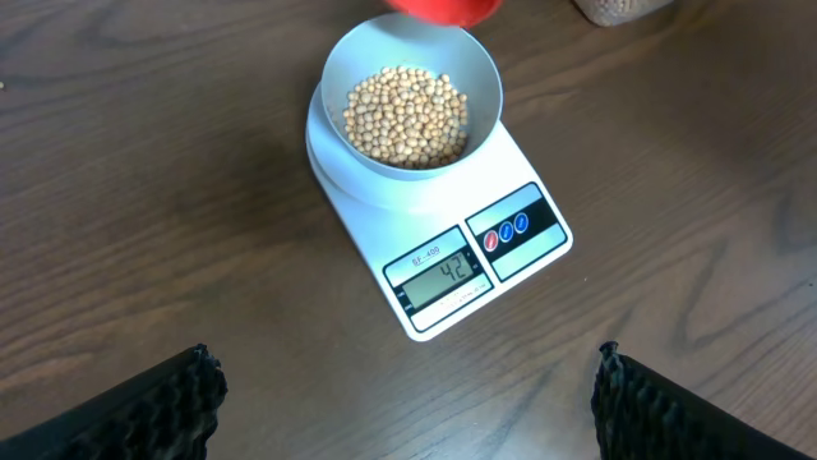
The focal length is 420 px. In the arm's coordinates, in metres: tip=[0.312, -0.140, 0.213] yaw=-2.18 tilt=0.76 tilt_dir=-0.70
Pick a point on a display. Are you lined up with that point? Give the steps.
Display: at (452, 270)
Going straight down, the gripper lands at: (382, 364)
Gap right in the picture ≈ 0.050 m
Gap up in the picture ≈ 0.069 m
Picture right, in the arm's axes = (cos(yaw), sin(yaw)) = (cos(-2.18), sin(-2.18)) = (-0.572, -0.820)
Picture up, in the arm's axes = (-sin(yaw), cos(yaw)) = (0.820, -0.572)
Move = gap right · picture right + gap up · picture up = 0.050 · (-0.572, -0.820) + 0.069 · (0.820, -0.572) = (0.028, -0.080) m
New position = tip + move = (0.312, -0.140) + (0.028, -0.080) = (0.340, -0.220) m
Length of the move = √(0.028² + (-0.080)²) = 0.085 m
Lined up (within 0.02 m)? 0.085 ≥ 0.02, so no
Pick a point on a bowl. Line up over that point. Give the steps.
Bowl: at (396, 40)
Going straight down, the gripper lands at: (382, 364)
Gap right in the picture ≈ 0.001 m
Gap up in the picture ≈ 0.225 m
Picture right, in the arm's axes = (cos(yaw), sin(yaw)) = (cos(-2.18), sin(-2.18)) = (-0.572, -0.820)
Picture up, in the arm's axes = (-sin(yaw), cos(yaw)) = (0.820, -0.572)
Move = gap right · picture right + gap up · picture up = 0.001 · (-0.572, -0.820) + 0.225 · (0.820, -0.572) = (0.184, -0.130) m
New position = tip + move = (0.312, -0.140) + (0.184, -0.130) = (0.496, -0.270) m
Length of the move = √(0.184² + (-0.130)²) = 0.225 m
Already lined up (within 0.02 m)? 0.225 ≥ 0.02, so no
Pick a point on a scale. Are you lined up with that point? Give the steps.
Scale: at (457, 231)
Going straight down, the gripper lands at: (382, 364)
Gap right in the picture ≈ 0.053 m
Gap up in the picture ≈ 0.097 m
Picture right, in the arm's axes = (cos(yaw), sin(yaw)) = (cos(-2.18), sin(-2.18)) = (-0.572, -0.820)
Picture up, in the arm's axes = (-sin(yaw), cos(yaw)) = (0.820, -0.572)
Move = gap right · picture right + gap up · picture up = 0.053 · (-0.572, -0.820) + 0.097 · (0.820, -0.572) = (0.049, -0.099) m
New position = tip + move = (0.312, -0.140) + (0.049, -0.099) = (0.361, -0.239) m
Length of the move = √(0.049² + (-0.099)²) = 0.110 m
Lined up (within 0.02 m)? 0.110 ≥ 0.02, so no
